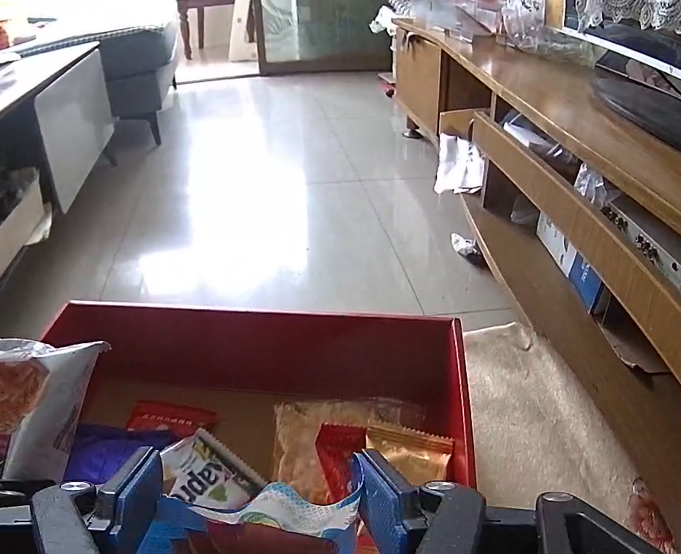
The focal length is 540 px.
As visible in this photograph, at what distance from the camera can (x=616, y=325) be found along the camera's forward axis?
0.68 m

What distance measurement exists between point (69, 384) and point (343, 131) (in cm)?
162.9

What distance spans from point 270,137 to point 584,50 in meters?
1.01

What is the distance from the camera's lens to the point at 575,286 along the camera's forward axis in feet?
2.45

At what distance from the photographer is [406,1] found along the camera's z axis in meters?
1.75

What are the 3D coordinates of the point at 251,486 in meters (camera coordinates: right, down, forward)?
(-0.050, 0.120, 0.293)

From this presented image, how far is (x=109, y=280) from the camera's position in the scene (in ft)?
3.25

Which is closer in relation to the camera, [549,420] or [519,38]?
[549,420]

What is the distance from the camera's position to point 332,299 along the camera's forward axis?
0.95 m

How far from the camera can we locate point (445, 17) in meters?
1.14

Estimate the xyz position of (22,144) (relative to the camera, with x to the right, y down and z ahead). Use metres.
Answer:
(-0.599, -0.273, 0.893)

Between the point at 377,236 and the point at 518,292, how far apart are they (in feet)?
1.43

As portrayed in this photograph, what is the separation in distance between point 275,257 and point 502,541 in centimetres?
99.4

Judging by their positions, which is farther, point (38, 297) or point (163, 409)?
point (38, 297)

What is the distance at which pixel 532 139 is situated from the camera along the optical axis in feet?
2.47

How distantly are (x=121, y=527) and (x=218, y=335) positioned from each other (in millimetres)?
277

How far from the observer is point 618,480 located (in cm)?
30.7

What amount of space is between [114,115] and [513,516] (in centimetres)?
168.4

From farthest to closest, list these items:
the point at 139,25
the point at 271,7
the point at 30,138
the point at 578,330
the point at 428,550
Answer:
the point at 271,7, the point at 139,25, the point at 30,138, the point at 578,330, the point at 428,550

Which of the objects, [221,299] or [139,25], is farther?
[139,25]

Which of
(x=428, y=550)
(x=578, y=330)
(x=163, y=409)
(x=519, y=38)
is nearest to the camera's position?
(x=428, y=550)

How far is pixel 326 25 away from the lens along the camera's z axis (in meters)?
2.54

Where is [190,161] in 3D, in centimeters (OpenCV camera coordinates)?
(-42.9, -34.6, 152.2)
